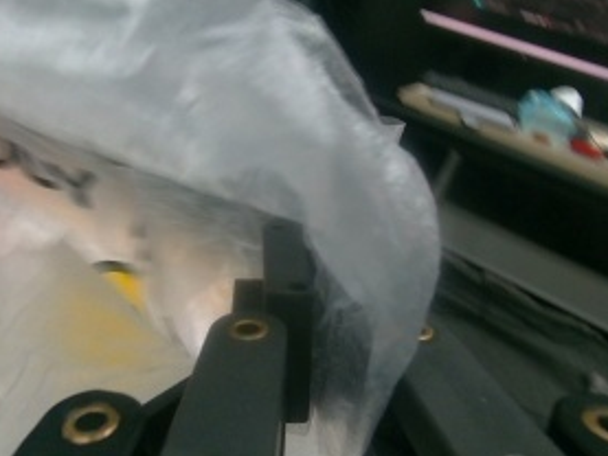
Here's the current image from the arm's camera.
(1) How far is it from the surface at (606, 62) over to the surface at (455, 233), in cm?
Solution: 61.9
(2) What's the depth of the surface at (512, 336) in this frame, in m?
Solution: 1.737
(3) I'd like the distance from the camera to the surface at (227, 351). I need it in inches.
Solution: 2.6
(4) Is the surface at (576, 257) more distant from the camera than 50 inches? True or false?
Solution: true
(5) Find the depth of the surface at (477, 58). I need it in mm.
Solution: 1538
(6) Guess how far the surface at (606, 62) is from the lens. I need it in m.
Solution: 1.277
